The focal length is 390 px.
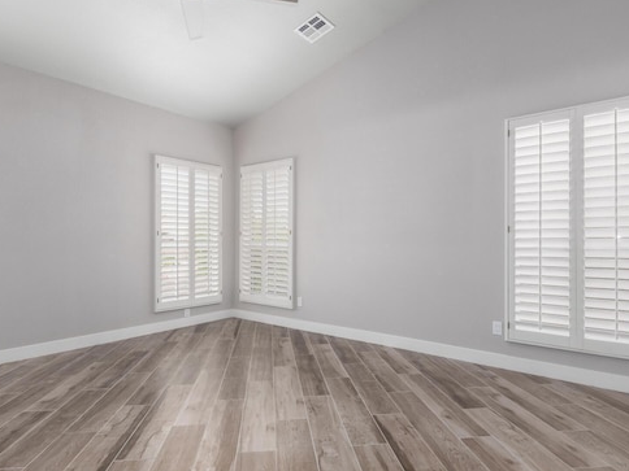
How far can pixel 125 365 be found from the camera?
3415mm

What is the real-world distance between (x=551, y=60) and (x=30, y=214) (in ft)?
15.6

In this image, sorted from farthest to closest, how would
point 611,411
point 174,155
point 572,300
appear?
1. point 174,155
2. point 572,300
3. point 611,411

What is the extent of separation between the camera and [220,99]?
15.7 feet

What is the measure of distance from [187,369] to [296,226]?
2223 mm

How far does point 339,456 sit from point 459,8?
389 centimetres

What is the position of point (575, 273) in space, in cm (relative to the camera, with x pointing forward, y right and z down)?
(300, 200, 29)

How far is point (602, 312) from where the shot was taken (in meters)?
2.89

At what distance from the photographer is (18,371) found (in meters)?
3.21

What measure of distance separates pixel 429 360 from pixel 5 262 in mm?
3909

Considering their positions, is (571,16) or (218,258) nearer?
(571,16)

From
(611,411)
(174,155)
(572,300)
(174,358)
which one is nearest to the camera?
(611,411)

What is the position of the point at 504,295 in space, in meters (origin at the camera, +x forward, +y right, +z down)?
(3.35, 1.63, 0.51)

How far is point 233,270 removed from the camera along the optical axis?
554 cm

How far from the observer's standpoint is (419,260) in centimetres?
389

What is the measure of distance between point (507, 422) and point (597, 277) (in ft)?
4.49

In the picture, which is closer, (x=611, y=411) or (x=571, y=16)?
(x=611, y=411)

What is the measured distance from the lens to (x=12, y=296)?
3.51 meters

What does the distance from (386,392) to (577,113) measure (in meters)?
2.56

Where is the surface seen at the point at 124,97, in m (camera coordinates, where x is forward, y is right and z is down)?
(4.39, -2.12, -1.54)

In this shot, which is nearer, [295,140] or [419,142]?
[419,142]

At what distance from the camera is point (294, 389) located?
2.84m

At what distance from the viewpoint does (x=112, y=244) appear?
4.26 metres
